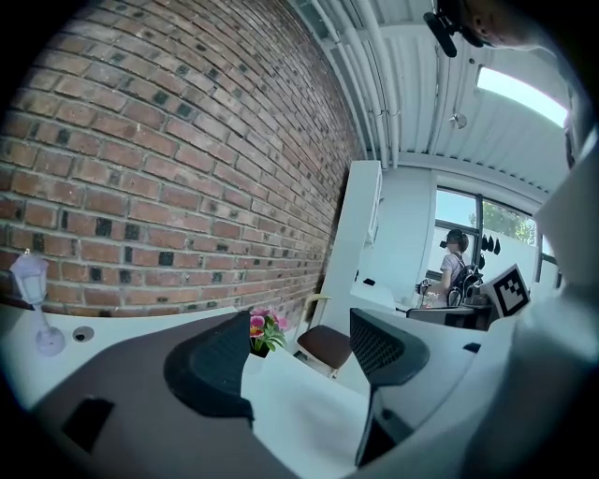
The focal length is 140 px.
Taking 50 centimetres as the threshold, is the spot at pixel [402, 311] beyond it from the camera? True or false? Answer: True
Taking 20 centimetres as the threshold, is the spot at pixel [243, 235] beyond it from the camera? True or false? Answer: True
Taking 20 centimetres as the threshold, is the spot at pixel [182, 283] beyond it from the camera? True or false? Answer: True
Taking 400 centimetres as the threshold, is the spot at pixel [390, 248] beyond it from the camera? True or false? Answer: False
